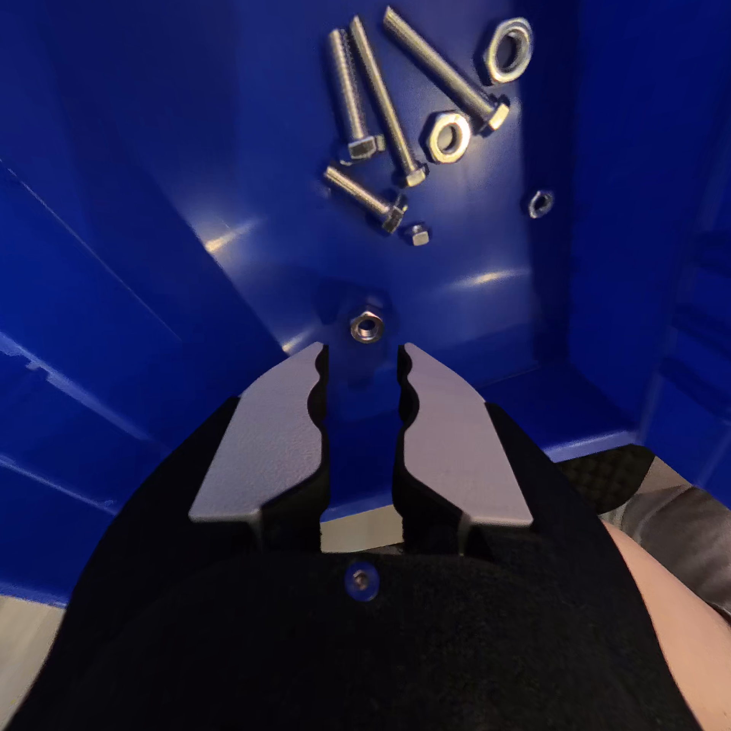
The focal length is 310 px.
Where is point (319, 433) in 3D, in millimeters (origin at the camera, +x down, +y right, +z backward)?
(18, -12, -81)

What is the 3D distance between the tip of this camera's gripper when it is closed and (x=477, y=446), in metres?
0.077

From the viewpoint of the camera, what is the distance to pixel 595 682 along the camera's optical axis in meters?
0.040

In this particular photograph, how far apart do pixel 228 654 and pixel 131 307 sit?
0.447ft

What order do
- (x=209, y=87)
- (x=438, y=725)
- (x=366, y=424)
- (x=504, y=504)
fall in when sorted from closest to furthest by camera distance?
1. (x=438, y=725)
2. (x=504, y=504)
3. (x=209, y=87)
4. (x=366, y=424)

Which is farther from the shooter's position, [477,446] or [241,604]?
[477,446]

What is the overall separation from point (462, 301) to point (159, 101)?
132 mm

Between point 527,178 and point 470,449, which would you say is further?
point 527,178

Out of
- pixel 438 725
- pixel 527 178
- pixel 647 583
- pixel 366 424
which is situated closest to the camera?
pixel 438 725

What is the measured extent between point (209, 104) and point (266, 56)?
0.074 feet

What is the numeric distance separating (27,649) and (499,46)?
2563mm

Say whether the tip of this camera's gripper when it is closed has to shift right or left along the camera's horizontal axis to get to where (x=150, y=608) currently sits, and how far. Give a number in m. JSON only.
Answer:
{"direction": "left", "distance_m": 0.031}

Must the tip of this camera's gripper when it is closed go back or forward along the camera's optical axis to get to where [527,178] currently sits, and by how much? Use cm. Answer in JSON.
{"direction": "back", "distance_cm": 2.9}

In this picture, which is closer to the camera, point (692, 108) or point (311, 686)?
point (311, 686)

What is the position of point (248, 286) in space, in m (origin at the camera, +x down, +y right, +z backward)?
(-0.035, -0.052, -0.135)

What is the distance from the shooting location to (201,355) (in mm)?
155

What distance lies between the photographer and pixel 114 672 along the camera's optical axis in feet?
0.131

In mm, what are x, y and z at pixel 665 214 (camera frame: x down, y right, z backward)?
(-44, 88, -90)

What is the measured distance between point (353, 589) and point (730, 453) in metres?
0.134

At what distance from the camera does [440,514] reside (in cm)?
6.6

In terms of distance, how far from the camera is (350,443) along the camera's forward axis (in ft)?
0.635

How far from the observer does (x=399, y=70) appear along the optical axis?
0.095 meters

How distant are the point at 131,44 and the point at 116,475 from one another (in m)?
0.134

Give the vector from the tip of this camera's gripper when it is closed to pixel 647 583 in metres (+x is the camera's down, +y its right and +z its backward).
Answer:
(0.169, 0.210, -0.083)

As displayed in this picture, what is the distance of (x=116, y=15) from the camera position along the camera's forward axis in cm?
8.3

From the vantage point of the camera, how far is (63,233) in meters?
0.114

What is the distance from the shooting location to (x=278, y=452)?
7.6 cm
